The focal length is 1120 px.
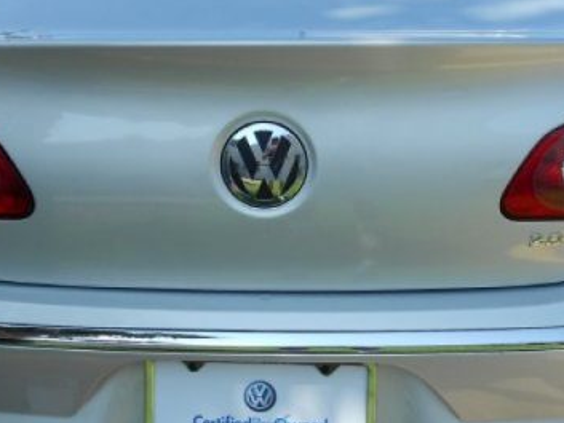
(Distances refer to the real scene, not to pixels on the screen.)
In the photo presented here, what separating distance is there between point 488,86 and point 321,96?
272 mm

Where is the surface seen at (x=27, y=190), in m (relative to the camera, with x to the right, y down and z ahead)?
(-0.43, -0.04, 1.90)

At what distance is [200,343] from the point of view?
1862 millimetres

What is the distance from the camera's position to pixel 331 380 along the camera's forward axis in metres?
1.88

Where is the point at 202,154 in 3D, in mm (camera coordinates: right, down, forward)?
(-131, -95, 1837)

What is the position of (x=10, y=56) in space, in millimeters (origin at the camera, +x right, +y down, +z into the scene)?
(-459, -262, 1890)

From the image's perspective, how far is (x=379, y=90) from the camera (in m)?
1.82

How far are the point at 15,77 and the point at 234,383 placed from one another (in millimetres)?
634

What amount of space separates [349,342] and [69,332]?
1.53ft

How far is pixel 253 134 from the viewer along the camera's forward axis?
1.83 meters

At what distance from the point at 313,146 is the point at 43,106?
1.50 ft

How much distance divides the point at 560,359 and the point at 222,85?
72 centimetres

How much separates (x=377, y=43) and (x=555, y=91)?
11.9 inches

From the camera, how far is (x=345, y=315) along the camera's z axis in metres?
1.86

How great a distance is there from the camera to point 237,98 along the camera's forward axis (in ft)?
5.99

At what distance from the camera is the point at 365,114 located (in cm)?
182

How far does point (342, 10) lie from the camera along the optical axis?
6.56ft

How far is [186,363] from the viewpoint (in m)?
1.89
